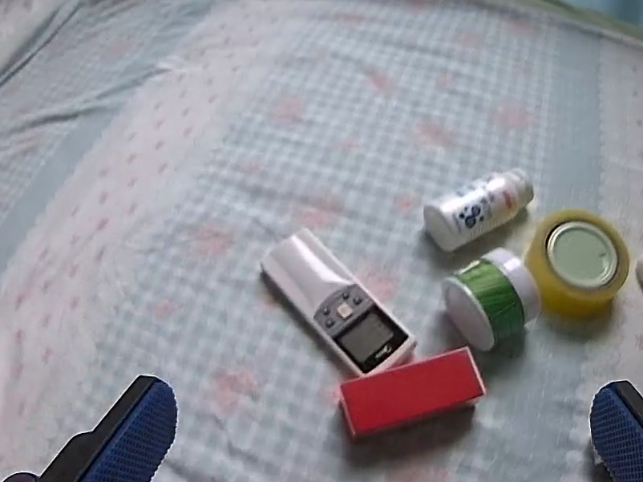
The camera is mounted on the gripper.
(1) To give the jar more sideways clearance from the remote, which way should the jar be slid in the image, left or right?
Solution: right
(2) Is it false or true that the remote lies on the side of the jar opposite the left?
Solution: false
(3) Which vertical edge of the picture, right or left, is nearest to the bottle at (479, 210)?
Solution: right
